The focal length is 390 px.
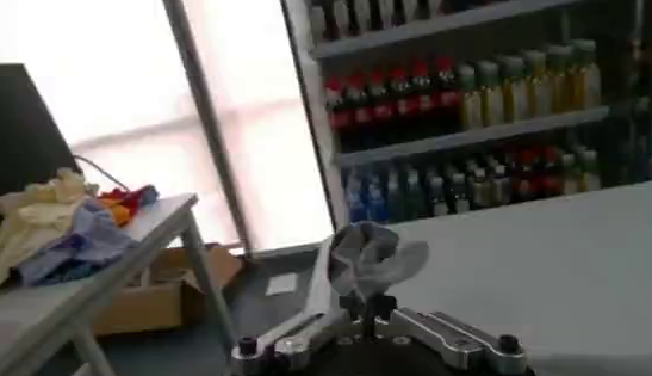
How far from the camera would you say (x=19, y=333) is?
21.68 inches

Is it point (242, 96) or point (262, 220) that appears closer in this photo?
point (242, 96)

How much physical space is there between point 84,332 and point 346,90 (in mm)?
1187

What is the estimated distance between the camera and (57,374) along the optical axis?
1791 millimetres

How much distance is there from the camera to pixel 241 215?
2185 mm

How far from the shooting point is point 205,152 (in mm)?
2135

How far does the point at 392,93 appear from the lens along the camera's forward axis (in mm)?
1292

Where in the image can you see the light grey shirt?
(371, 260)

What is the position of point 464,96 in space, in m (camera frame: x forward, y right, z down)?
(1.264, 0.448, -0.296)

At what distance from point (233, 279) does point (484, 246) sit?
6.315ft

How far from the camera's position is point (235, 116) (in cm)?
205.2

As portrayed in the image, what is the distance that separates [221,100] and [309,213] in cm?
74.1

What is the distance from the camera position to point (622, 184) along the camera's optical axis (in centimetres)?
120.7

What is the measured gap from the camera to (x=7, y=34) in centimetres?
205.3

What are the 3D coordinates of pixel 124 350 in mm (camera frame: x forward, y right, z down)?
(1875, -961, 776)

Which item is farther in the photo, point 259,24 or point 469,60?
point 259,24

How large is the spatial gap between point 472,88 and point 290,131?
3.355ft

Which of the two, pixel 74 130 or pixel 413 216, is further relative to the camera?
pixel 74 130
